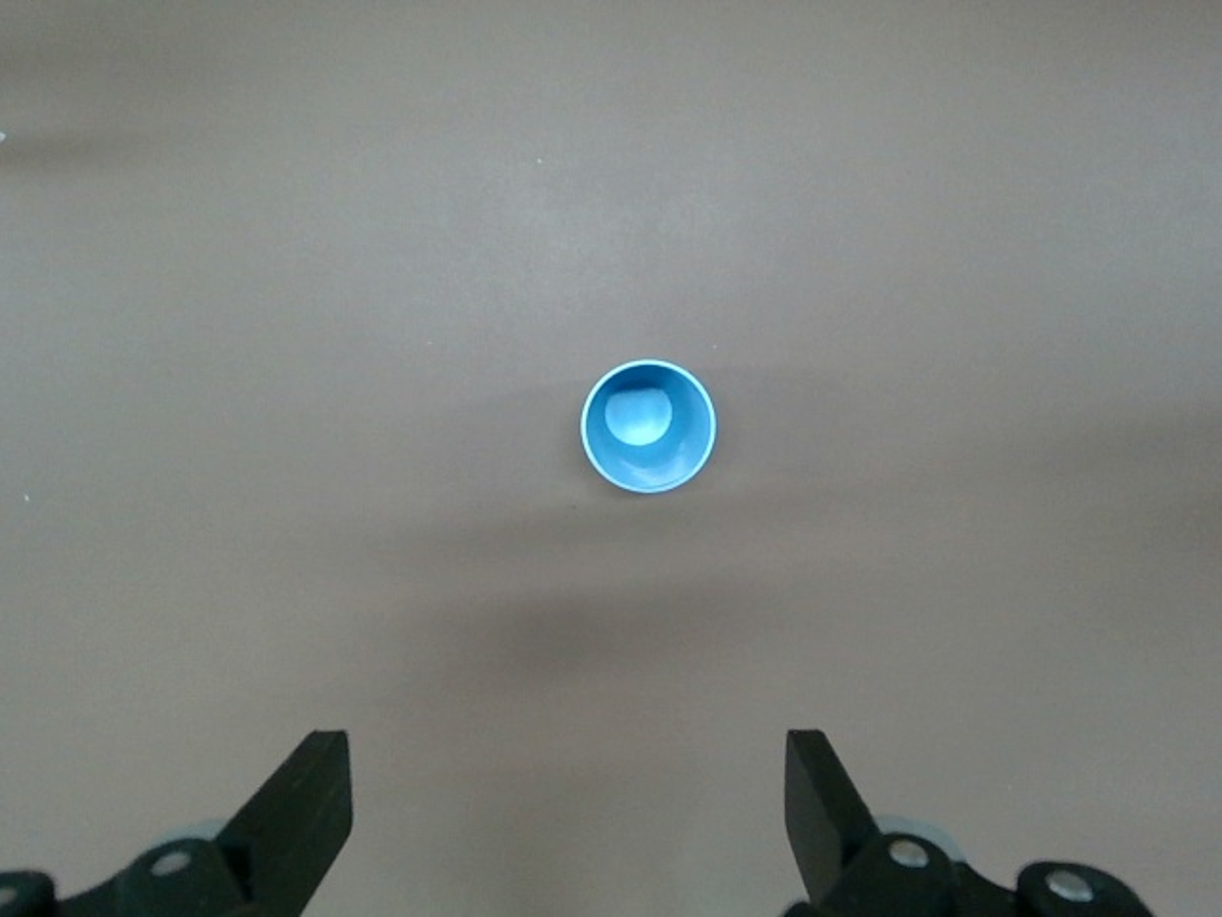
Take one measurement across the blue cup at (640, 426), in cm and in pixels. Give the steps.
Physical size ≈ 8.9 cm
Opposite edges: (581, 426), (715, 426)
Size in pixels = 715 − 581 = 134 px
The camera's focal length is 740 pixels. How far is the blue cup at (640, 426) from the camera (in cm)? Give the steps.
Depth = focal length × physical size / size in pixels = 740 × 8.9 / 134 = 49.1 cm
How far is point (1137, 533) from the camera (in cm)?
56.1
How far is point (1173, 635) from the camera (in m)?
0.577
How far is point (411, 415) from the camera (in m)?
0.524
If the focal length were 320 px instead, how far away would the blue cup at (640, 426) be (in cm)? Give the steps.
Depth = focal length × physical size / size in pixels = 320 × 8.9 / 134 = 21.3 cm
